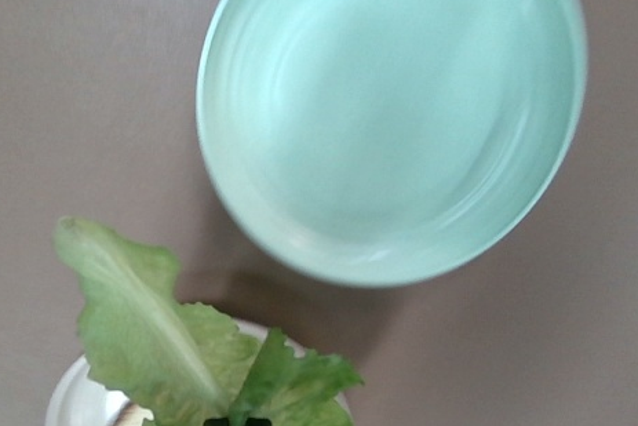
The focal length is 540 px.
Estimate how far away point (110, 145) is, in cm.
30.3
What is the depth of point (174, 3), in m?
0.275
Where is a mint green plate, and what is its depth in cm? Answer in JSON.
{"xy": [392, 75], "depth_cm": 28.6}
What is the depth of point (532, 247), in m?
0.335
